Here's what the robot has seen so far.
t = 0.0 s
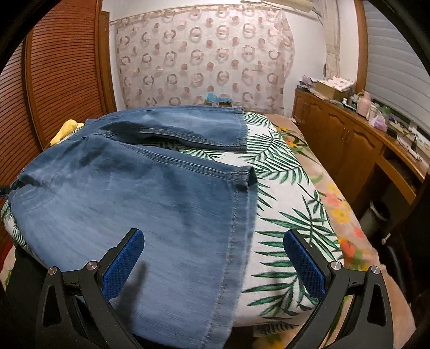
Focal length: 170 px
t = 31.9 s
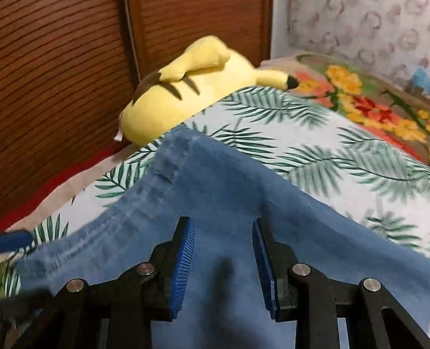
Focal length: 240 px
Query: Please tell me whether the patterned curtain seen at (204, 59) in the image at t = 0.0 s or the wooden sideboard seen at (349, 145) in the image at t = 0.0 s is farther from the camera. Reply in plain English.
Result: The patterned curtain is the more distant one.
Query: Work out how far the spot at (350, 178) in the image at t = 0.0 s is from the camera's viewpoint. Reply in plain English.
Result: Estimated at 0.92 m.
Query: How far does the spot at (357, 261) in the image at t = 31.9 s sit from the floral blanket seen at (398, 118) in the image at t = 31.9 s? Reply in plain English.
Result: Somewhere around 0.77 m.
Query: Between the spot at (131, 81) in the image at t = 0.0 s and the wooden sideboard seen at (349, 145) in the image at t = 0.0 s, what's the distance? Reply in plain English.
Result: That's roughly 2.38 m.
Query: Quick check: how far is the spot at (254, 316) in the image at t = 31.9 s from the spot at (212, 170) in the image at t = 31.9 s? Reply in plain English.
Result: Close to 0.10 m.
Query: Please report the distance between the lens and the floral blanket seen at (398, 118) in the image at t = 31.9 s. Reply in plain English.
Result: Estimated at 0.61 m.
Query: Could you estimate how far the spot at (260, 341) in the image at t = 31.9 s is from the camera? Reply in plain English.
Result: Approximately 0.11 m.
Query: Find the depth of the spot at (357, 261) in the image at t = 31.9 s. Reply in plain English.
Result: That's 0.11 m.
